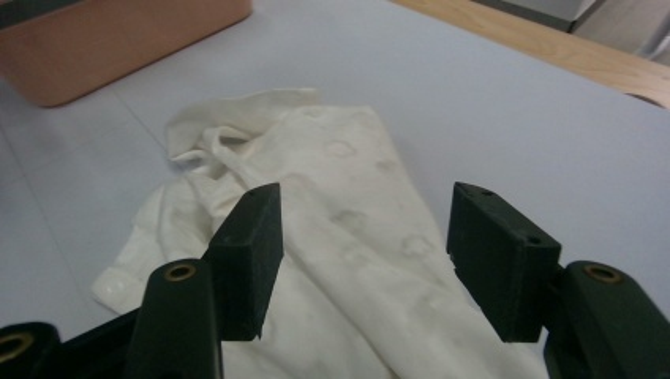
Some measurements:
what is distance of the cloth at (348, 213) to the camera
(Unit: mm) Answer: About 210 millimeters.
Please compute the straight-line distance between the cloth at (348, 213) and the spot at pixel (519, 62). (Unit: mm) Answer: Roughly 228 millimeters.
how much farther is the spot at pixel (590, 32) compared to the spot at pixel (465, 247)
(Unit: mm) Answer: 1317 millimeters, approximately.
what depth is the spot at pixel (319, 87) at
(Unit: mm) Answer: Roughly 307 millimeters from the viewpoint.
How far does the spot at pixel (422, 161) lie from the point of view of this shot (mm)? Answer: The spot at pixel (422, 161) sits about 247 millimeters away.
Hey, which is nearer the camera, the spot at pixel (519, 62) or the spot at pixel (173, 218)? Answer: The spot at pixel (173, 218), I think.
